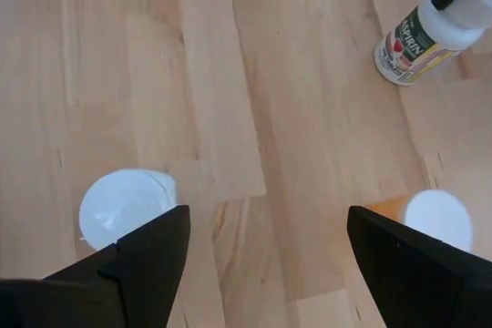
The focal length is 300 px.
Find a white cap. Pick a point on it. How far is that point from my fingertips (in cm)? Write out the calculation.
Where the fingertips would meet: at (274, 216), depth ≈ 10.9 cm
White cap: at (435, 215), depth ≈ 17.1 cm
Ahead = object depth - fingertip depth = 17.1 - 10.9 = 6.2 cm
Right of the fingertips ≈ 10.0 cm
Down from the fingertips ≈ 1.0 cm
Total distance = √(ahead² + right² + down²) = √(6.2² + 10.0² + 1.0²) = 11.8 cm
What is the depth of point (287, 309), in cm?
21.1
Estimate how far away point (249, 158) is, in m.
0.230
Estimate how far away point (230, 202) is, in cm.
22.1
